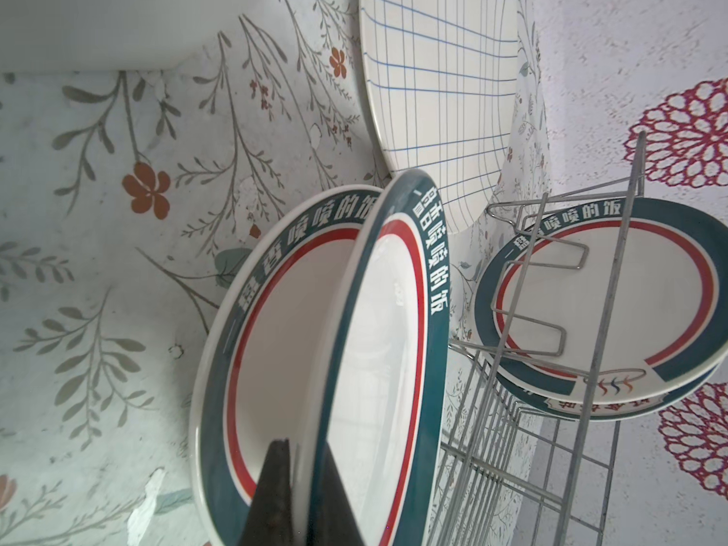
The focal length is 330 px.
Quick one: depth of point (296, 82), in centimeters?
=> Maybe 15.9 cm.
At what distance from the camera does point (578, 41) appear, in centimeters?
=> The camera is 49.0 cm from point (578, 41).
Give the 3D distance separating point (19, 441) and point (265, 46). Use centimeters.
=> Around 17.2 cm, point to point.
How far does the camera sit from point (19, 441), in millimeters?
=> Roughly 85 mm.
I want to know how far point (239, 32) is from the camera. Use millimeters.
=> Roughly 132 mm.
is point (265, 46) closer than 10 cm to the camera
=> no
